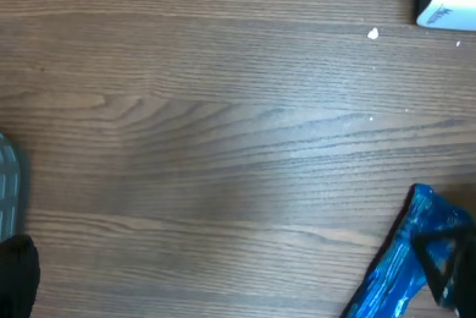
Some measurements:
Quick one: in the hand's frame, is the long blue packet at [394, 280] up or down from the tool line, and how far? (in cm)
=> 23.1 centimeters down
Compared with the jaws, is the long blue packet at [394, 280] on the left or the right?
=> right
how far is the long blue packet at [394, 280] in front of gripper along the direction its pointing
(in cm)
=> 20.0 centimeters
